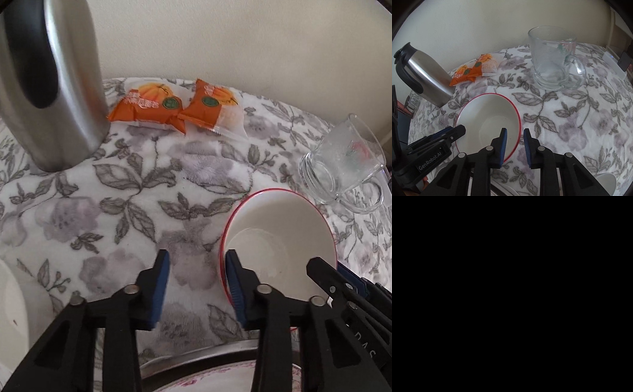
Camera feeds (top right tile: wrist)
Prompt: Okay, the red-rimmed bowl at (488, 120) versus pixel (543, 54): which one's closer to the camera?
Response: Pixel (543, 54) is closer to the camera.

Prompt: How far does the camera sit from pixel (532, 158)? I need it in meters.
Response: Looks like 0.069 m.

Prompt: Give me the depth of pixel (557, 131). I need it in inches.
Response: That's 5.8 in.

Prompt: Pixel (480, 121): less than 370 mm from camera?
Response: yes

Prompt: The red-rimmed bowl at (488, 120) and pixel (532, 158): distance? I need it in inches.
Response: About 4.9 in apart.

